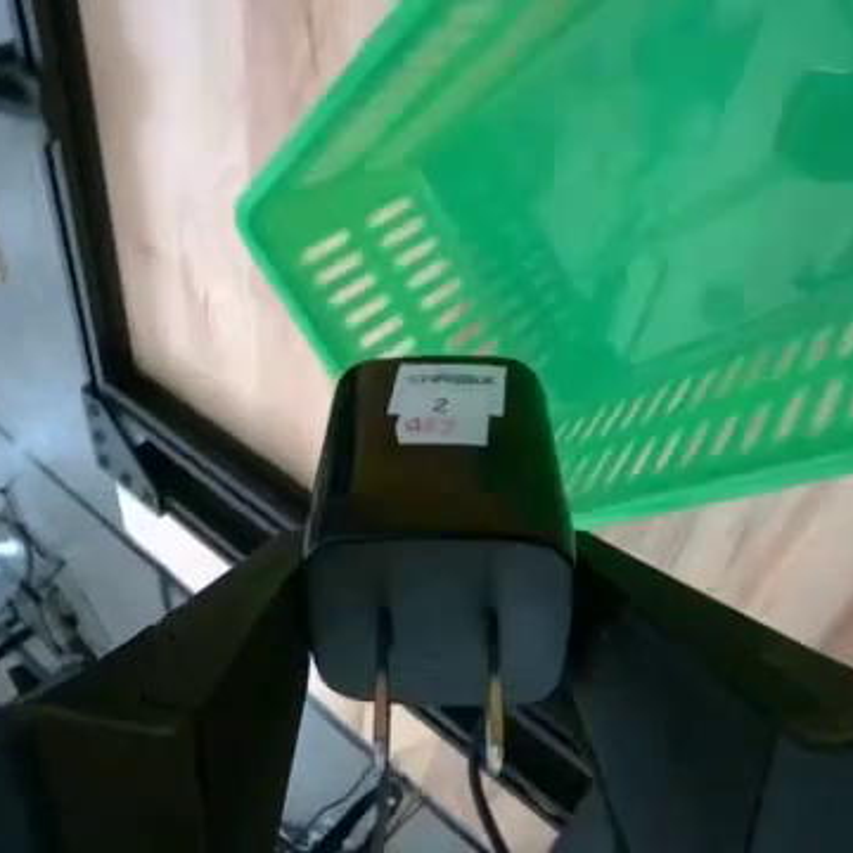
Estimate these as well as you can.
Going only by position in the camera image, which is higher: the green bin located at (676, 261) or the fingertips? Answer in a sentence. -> In the camera image, the green bin located at (676, 261) appears higher than the fingertips.
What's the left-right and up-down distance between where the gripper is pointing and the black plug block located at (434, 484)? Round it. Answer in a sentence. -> Move 0 centimeters left and 2 centimeters up to align with the black plug block located at (434, 484).
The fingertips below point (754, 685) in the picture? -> No.
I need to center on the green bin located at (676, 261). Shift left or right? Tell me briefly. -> right
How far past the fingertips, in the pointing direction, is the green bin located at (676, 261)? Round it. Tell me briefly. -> 10 centimeters forward.
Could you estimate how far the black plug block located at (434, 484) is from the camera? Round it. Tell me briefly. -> Maybe 9 centimeters.
